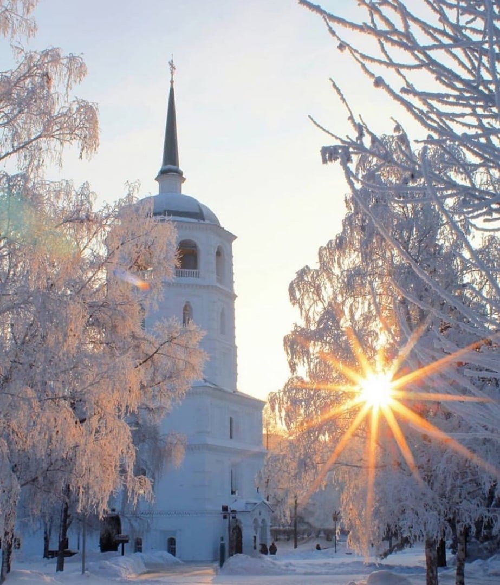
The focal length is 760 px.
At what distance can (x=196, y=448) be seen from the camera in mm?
38125

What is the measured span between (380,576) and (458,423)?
431cm

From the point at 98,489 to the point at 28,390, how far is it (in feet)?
7.53

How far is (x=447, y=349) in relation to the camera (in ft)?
10.1

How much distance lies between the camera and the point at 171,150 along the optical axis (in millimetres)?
46000

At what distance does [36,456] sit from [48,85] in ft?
20.4

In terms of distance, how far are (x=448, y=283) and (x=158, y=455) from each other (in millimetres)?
14133

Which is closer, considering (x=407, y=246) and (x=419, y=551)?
(x=407, y=246)

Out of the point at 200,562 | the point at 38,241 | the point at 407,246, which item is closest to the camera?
the point at 38,241

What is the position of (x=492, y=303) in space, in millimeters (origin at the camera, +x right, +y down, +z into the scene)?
(957, 42, 3021)

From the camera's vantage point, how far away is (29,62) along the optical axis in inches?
510

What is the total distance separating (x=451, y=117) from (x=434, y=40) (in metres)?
0.34

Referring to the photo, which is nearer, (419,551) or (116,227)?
(116,227)

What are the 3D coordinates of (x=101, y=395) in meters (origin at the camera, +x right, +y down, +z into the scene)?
(-2.48, 1.73, 12.79)

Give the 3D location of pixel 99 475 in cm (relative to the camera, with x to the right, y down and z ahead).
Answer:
(-248, 302, 1262)

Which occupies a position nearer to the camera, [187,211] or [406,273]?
[406,273]

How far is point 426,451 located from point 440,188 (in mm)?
13514

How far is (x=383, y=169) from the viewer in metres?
16.9

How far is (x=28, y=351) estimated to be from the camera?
474 inches

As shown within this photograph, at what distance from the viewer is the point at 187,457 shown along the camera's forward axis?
38.1m

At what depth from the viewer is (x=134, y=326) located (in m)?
14.7

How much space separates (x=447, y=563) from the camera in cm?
2819

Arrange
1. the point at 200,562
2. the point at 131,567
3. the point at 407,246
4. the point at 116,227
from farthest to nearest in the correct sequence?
1. the point at 200,562
2. the point at 131,567
3. the point at 407,246
4. the point at 116,227
